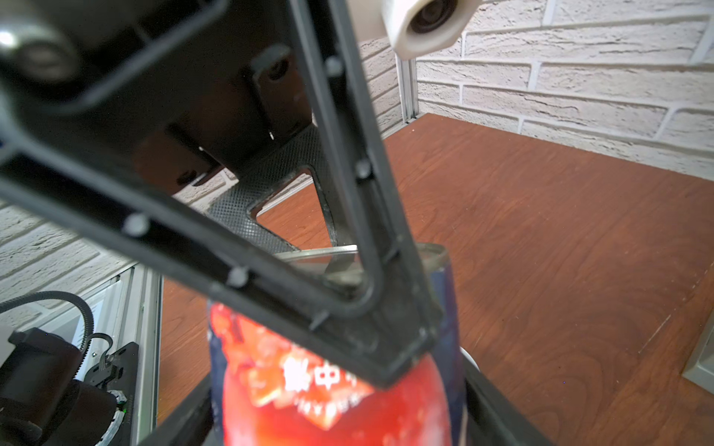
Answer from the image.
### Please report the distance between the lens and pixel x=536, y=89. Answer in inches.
17.5 inches

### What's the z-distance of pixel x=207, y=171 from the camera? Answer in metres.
0.101 metres

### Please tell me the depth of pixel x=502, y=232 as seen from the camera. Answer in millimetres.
341 millimetres

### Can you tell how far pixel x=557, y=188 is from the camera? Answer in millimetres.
367 millimetres

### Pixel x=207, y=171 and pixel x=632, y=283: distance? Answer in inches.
15.5 inches

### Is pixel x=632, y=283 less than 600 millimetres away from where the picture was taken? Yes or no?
yes

